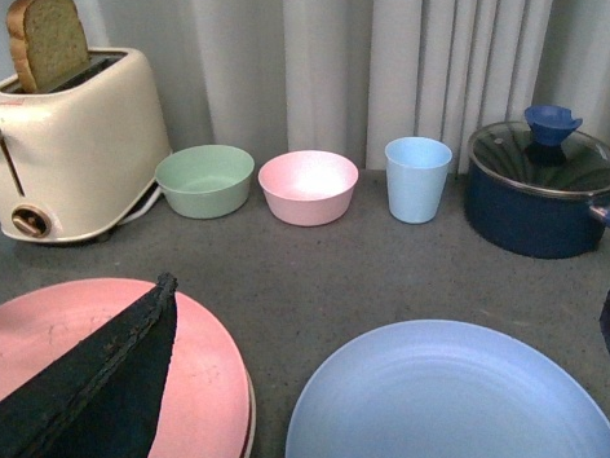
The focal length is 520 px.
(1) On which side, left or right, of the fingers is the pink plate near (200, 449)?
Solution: The pink plate near (200, 449)? left.
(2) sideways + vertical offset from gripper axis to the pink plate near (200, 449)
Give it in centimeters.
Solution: It's 10.5 centimeters to the left and 26.1 centimeters down.
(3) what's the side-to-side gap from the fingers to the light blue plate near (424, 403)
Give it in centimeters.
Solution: Estimate: 5.3 centimeters to the right.
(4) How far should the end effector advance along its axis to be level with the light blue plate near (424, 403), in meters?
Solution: That'd be 0.177 meters.
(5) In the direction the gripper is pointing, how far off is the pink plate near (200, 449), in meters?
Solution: That'd be 0.134 meters.
